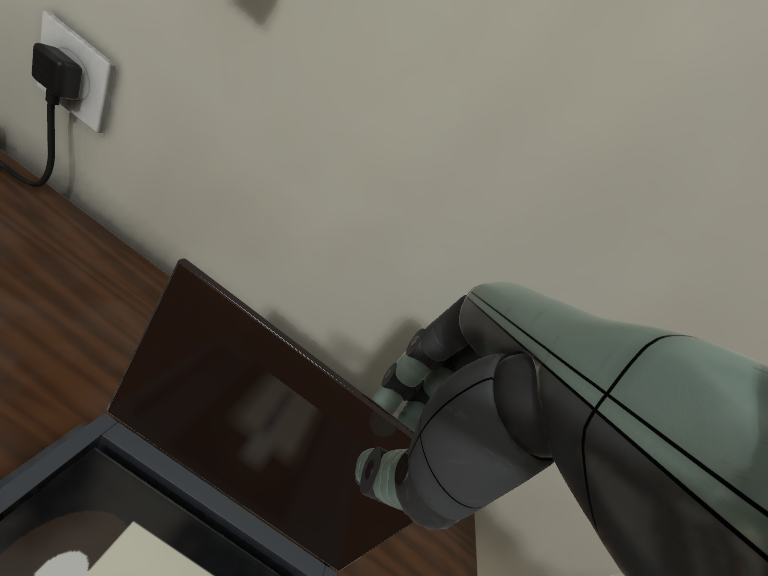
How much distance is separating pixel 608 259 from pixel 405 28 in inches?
11.28

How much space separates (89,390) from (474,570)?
18.90 inches

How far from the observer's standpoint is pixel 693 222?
270 millimetres

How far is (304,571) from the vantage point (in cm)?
23.2

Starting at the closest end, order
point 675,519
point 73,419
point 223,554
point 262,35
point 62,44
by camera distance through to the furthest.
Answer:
1. point 675,519
2. point 223,554
3. point 73,419
4. point 262,35
5. point 62,44

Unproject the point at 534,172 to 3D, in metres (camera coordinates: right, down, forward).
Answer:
(0.142, -0.109, 0.283)

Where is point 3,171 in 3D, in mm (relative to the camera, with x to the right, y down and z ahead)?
(-473, -145, 373)

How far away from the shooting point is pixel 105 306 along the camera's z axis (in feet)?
1.098

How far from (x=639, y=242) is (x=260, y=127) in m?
0.400

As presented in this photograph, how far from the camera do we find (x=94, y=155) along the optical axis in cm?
38.3

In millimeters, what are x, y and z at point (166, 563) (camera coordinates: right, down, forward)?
(-141, 179, 195)

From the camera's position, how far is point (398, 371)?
191 mm

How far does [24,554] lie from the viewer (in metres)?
0.166

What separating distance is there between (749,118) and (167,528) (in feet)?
1.735

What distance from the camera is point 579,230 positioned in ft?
0.963

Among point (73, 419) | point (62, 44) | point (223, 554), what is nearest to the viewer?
point (223, 554)

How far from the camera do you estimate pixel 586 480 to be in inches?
2.42

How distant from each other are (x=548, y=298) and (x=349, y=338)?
0.326 m

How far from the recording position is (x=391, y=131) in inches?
11.65

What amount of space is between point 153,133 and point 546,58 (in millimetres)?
419

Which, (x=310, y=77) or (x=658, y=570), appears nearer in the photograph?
(x=658, y=570)

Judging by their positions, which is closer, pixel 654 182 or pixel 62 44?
pixel 654 182

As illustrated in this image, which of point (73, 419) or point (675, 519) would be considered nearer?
point (675, 519)
